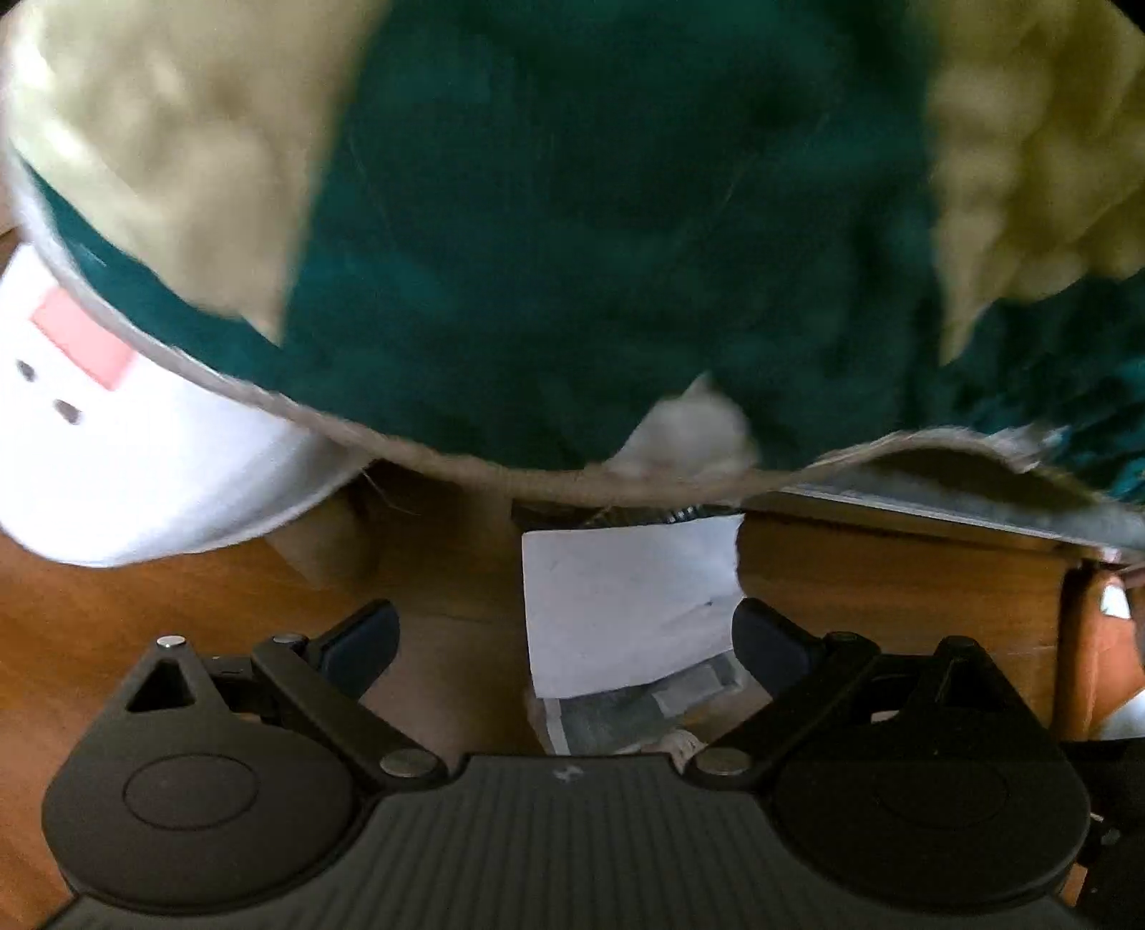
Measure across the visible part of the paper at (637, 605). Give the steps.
Actual size ≈ 8.2 cm
Opposite edges: (631, 527), (644, 683)
Size in the image = √((644 − 631)² + (683 − 527)²) = 157 px
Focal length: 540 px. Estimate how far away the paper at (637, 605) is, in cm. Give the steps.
Depth = focal length × actual size ÷ size in the image = 540 × 8.2 ÷ 157 = 28.2 cm
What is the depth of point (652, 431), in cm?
9.7
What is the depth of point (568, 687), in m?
0.26
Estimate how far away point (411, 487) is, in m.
0.32
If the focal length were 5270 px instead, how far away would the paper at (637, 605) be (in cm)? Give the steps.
Depth = focal length × actual size ÷ size in the image = 5270 × 8.2 ÷ 157 = 275.2 cm
